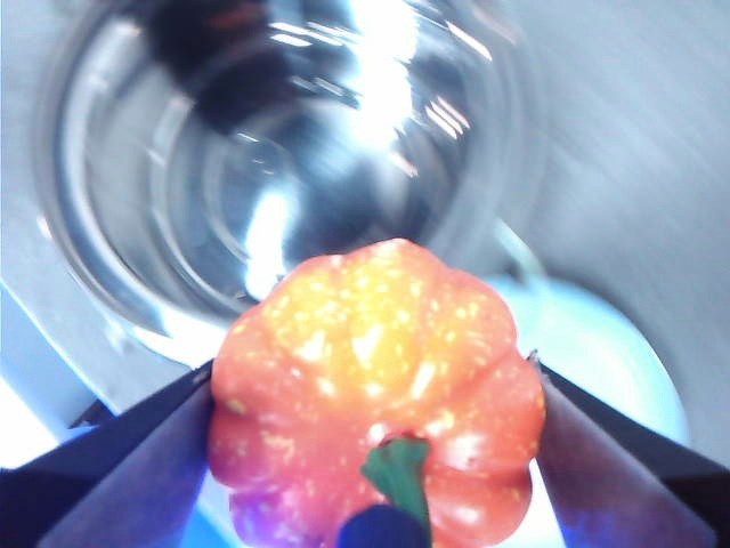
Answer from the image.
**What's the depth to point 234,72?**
0.332 metres

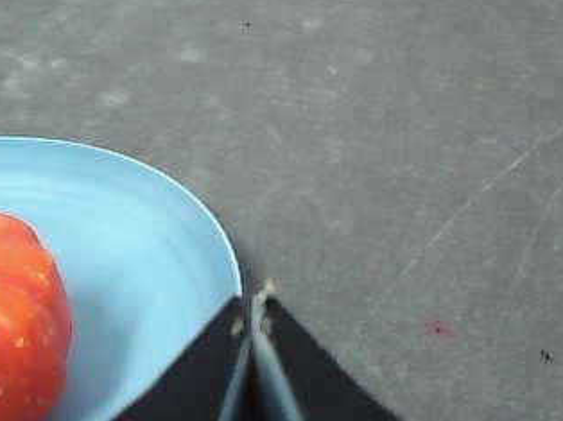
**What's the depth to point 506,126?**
0.413 metres

